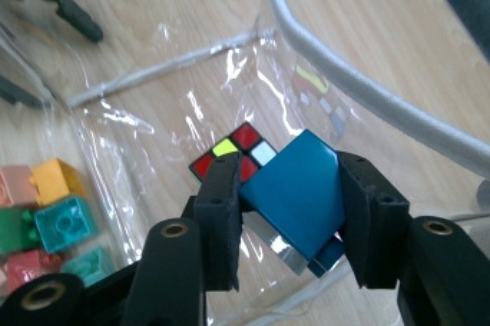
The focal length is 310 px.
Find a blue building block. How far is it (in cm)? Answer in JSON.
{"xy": [65, 222], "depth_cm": 23.1}
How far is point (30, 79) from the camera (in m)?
0.28
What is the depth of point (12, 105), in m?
0.27
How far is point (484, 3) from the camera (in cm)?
127.4
